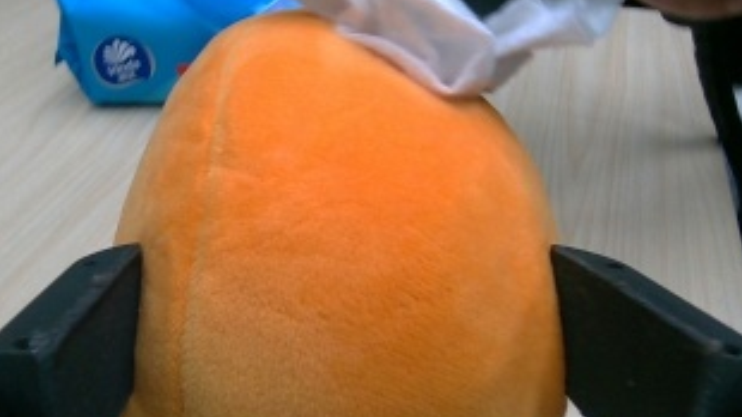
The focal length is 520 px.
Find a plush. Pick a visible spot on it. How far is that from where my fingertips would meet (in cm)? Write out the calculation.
Where the fingertips would meet: at (341, 274), depth ≈ 11.4 cm
Plush: at (348, 401), depth ≈ 7.1 cm
Ahead = object depth - fingertip depth = 7.1 - 11.4 = -4.3 cm
Right of the fingertips ≈ -0.3 cm
Down from the fingertips ≈ 1.5 cm
Distance = √(ahead² + right² + down²) = √((-4.3)² + (-0.3)² + 1.5²) = 4.6 cm
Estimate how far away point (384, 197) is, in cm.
7.8
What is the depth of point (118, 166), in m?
0.275
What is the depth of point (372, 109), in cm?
9.6
